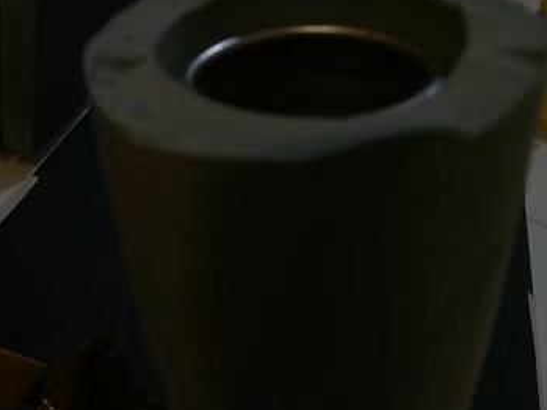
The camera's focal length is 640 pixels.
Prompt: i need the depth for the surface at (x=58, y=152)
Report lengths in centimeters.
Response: The depth is 113.7 centimeters.

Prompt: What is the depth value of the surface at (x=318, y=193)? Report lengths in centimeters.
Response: Roughly 4.0 centimeters.

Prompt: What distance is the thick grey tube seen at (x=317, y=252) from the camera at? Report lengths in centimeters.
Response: 4.2 centimeters from the camera.

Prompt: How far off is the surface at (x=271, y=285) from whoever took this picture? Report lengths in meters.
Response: It's 0.043 meters away.

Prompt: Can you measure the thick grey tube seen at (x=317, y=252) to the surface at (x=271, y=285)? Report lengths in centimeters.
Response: Looks like 0.4 centimeters.

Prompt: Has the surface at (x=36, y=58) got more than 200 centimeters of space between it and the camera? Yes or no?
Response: no

